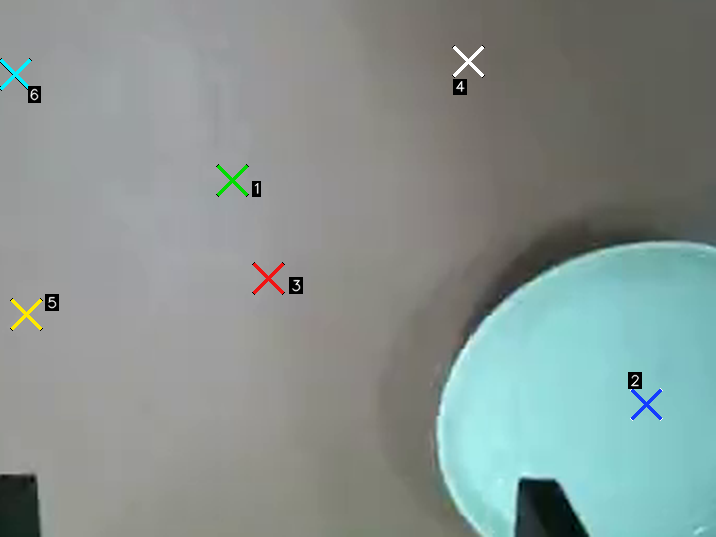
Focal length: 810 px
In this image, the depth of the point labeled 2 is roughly 422 millimetres.
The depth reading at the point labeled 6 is 353 millimetres.
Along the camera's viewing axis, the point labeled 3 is 395 millimetres out.
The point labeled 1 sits 374 millimetres from the camera.
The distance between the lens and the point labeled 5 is 401 millimetres.
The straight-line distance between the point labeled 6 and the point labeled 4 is 202 millimetres.
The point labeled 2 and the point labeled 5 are 317 millimetres apart.
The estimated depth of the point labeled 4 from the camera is 356 millimetres.
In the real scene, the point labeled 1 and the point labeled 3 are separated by 52 millimetres, point to point.
